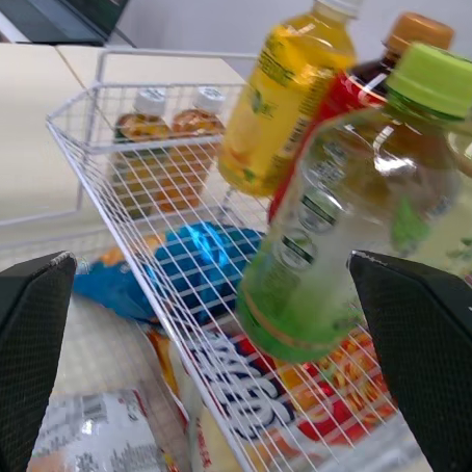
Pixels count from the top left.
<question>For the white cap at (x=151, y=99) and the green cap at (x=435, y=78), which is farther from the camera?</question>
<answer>That would be the white cap.</answer>
